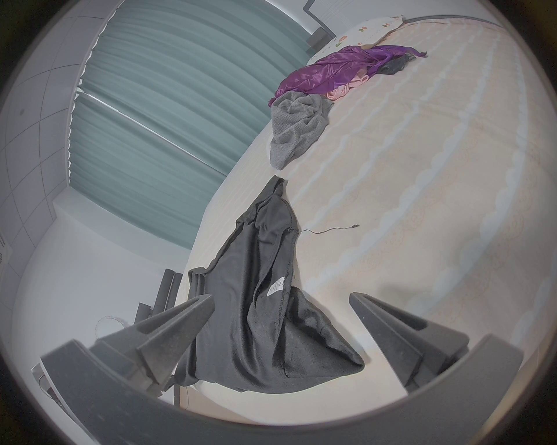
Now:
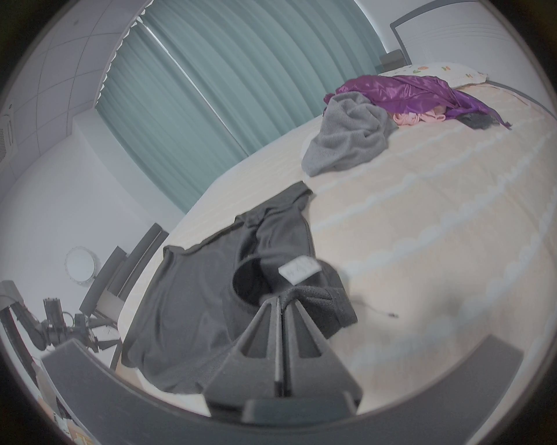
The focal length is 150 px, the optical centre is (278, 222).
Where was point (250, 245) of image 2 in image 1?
[254, 235]
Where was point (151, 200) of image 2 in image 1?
[154, 249]
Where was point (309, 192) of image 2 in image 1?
[282, 180]
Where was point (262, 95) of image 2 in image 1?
[218, 117]
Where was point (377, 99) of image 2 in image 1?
[308, 88]
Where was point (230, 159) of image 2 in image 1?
[211, 185]
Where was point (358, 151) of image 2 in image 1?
[305, 136]
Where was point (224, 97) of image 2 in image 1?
[186, 132]
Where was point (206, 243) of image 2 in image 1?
[221, 255]
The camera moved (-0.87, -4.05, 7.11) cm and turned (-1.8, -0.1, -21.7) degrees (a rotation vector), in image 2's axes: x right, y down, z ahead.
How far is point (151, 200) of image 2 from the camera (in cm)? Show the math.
Same point in image 1: (154, 249)
Lens distortion: too large to triangulate
Depth by eye ≈ 190.8 cm
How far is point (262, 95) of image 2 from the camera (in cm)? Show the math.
Same point in image 1: (218, 117)
Lens distortion: too large to triangulate
Depth by eye ≈ 111.4 cm
